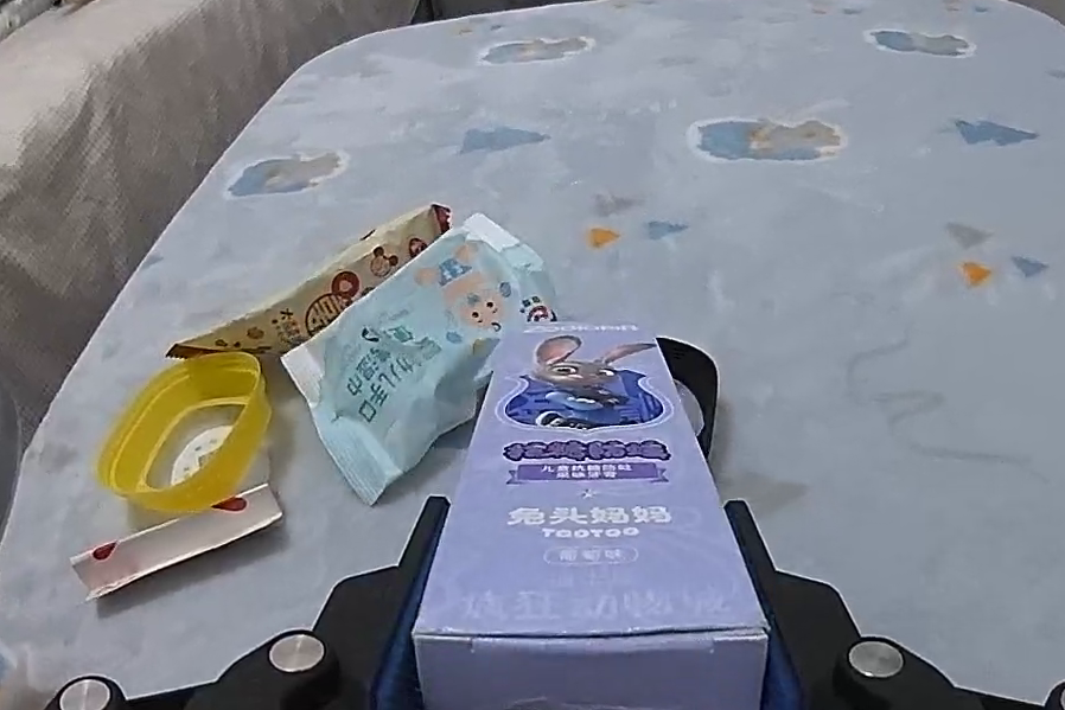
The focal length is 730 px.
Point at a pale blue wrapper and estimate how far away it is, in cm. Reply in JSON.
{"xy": [409, 372], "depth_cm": 24.0}
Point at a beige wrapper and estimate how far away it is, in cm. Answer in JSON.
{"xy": [338, 301], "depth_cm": 27.2}
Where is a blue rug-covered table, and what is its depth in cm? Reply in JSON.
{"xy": [943, 206], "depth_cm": 32.2}
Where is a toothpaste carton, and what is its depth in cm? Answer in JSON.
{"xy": [587, 526], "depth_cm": 10.1}
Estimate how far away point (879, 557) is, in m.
0.198
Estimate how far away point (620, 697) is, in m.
0.079
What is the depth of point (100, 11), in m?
0.840
